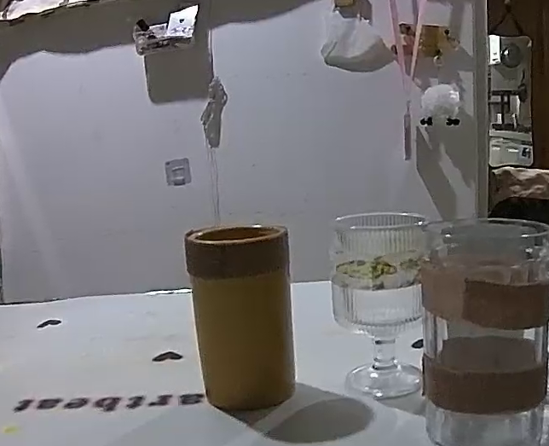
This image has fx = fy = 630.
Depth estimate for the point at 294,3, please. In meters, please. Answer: 1.29m
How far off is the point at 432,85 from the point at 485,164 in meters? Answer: 0.21m
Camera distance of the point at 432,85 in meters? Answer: 1.27m
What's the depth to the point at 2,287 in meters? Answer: 1.41m
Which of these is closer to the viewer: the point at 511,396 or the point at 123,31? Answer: the point at 511,396
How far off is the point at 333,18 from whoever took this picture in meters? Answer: 1.28m
